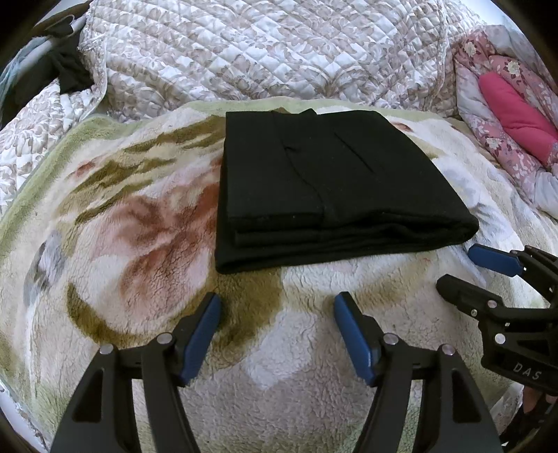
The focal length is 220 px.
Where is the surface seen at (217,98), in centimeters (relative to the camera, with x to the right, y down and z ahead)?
(-11.2, -26.9, 33.2)

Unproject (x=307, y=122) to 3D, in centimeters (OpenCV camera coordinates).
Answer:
(3.3, -12.2, 19.9)

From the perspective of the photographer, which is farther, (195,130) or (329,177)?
(195,130)

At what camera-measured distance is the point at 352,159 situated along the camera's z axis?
161mm

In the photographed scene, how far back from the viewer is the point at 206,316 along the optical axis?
92 mm

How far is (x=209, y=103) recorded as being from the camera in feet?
0.967

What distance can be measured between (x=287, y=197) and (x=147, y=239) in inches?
4.91

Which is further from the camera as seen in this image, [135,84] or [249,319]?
[135,84]

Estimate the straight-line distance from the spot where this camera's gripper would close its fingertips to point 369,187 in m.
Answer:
0.094

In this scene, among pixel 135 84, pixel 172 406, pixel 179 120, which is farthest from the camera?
pixel 135 84

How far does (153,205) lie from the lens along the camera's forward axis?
0.180 metres

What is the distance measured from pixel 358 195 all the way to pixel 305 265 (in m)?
0.054

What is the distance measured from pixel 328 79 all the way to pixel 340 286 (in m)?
0.392

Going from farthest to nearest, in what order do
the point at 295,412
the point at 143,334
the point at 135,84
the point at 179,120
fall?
the point at 135,84 → the point at 179,120 → the point at 143,334 → the point at 295,412

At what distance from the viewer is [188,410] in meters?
0.077

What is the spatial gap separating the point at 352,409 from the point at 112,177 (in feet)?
0.931

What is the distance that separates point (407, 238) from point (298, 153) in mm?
104

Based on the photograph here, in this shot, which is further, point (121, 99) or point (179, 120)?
point (121, 99)

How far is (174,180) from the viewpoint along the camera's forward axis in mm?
202

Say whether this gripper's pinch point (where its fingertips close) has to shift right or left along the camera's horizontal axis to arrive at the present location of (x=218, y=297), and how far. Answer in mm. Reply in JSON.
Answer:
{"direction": "left", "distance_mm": 31}

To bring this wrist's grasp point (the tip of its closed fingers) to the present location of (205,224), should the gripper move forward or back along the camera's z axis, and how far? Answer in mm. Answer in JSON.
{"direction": "forward", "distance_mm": 26}

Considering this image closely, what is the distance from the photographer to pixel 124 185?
0.174 metres

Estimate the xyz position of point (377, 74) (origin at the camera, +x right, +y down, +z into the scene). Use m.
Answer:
(0.212, -0.344, 0.308)

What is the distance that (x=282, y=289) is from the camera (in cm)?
12.1

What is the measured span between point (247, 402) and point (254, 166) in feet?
0.472

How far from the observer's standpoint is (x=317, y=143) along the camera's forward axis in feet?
0.573

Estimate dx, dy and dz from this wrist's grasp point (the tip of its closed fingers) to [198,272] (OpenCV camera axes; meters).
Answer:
(-0.051, -0.013, 0.004)
